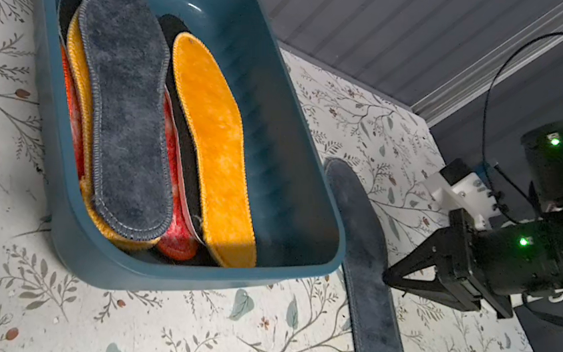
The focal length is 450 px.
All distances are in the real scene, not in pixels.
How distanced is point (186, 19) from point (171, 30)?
0.08 metres

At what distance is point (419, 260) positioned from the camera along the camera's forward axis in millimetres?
496

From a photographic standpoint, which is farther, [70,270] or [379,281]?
[379,281]

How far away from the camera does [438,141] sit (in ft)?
3.01

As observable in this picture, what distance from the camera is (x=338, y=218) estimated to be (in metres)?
0.39

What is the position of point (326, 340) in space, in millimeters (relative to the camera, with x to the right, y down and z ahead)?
(36, 141, 426)

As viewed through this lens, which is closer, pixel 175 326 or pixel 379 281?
pixel 175 326

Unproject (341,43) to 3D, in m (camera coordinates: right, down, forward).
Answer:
(0.083, -0.190, 0.730)

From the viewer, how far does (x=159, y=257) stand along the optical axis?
1.064 ft

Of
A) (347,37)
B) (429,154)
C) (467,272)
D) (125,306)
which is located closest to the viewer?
(125,306)

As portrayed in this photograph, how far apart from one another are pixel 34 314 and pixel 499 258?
14.97 inches

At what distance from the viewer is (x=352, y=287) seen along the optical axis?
49.0 cm

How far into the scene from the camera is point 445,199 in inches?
19.99

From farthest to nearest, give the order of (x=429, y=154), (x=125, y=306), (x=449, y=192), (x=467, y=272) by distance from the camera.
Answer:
(x=429, y=154), (x=449, y=192), (x=467, y=272), (x=125, y=306)

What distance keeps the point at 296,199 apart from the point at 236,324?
11.8 cm

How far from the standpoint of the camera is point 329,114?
649mm

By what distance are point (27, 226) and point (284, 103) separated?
261 mm

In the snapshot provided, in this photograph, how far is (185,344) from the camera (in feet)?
1.03

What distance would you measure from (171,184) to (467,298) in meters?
0.29

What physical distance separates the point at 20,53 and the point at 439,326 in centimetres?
53.1

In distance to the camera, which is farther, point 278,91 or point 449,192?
point 449,192

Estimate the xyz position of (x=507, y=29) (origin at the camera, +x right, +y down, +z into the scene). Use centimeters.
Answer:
(34.6, -22.0, 81.7)

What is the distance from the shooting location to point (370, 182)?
64.0cm
